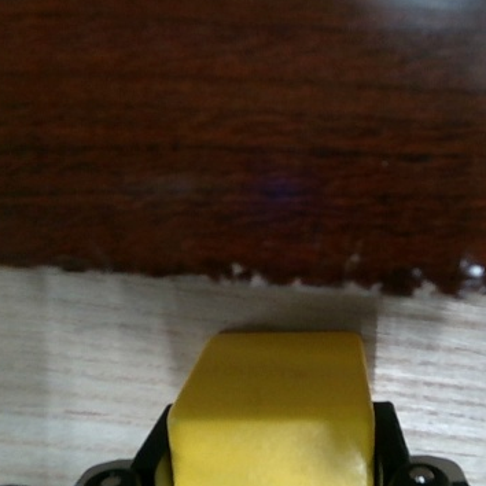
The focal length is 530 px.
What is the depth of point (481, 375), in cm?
17.3
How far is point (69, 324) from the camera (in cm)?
17.3
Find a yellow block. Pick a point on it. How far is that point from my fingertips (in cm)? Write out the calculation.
Where the fingertips would meet: pixel (280, 427), depth ≈ 16.4 cm
Yellow block: pixel (271, 420), depth ≈ 12.7 cm
Forward = object depth - fingertip depth = 12.7 - 16.4 = -3.7 cm
Right of the fingertips ≈ 0.0 cm
Down from the fingertips ≈ -1.5 cm
Distance = √(forward² + right² + down²) = √((-3.7)² + 0.0² + (-1.5)²) = 4.0 cm
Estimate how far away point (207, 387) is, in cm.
14.0
